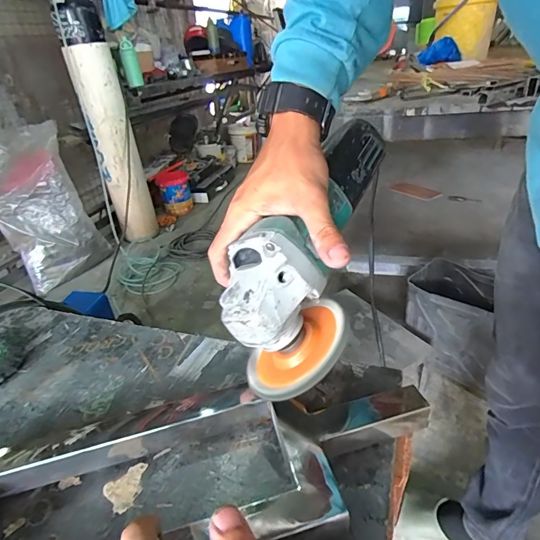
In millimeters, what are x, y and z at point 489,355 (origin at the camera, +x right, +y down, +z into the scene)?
(608, 238, 1084)

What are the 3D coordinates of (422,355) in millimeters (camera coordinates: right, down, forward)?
(446, 251, 1144)

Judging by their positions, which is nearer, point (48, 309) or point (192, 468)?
point (192, 468)

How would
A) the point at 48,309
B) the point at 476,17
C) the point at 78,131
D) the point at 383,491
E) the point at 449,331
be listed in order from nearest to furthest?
the point at 383,491, the point at 48,309, the point at 449,331, the point at 476,17, the point at 78,131

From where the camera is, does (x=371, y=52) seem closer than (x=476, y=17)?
Yes

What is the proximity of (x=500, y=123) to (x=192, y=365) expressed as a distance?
1126 mm

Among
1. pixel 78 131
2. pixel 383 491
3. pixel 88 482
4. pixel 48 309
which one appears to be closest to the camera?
pixel 383 491

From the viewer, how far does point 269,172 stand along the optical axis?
12.32 inches

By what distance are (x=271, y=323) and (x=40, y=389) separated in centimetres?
26.1

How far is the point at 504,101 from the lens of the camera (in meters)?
1.038

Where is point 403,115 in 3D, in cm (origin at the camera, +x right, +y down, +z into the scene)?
(38.8, -45.0, 113.7)

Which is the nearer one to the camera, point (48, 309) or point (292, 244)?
point (292, 244)

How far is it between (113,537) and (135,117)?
106.85 inches

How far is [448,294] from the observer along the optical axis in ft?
4.193

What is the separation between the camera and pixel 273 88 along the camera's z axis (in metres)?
0.319

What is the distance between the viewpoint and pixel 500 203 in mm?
2420

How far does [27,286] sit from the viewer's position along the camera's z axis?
84.58 inches

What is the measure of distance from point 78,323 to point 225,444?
0.263 metres

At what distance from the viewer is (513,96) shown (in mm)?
1026

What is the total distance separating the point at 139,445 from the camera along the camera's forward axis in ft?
1.039

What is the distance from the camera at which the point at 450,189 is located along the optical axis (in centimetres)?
258.8

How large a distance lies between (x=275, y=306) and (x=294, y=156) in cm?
11.8

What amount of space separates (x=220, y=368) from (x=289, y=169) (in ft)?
0.672
